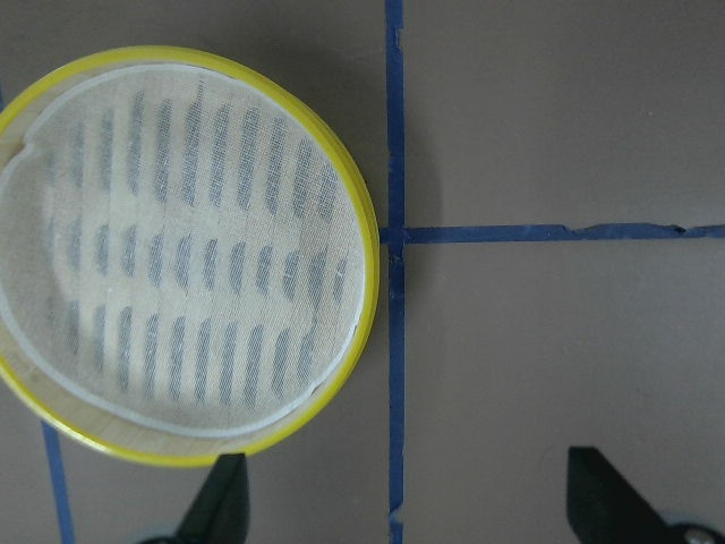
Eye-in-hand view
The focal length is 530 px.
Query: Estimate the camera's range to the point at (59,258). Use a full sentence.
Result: The camera sees the point at (59,258) at a depth of 0.308 m.
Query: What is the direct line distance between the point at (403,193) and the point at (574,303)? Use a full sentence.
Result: As the crow flies, the point at (403,193) to the point at (574,303) is 0.130 m.
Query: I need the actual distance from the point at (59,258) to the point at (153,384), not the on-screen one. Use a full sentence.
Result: As the crow flies, the point at (59,258) to the point at (153,384) is 0.093 m.
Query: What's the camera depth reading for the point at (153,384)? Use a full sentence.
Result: The estimated depth of the point at (153,384) from the camera is 0.326 m.
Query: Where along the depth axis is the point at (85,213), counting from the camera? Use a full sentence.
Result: From the look of it, the point at (85,213) is 0.302 m from the camera.
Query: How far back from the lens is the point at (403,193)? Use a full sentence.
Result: From the lens, the point at (403,193) is about 0.321 m away.
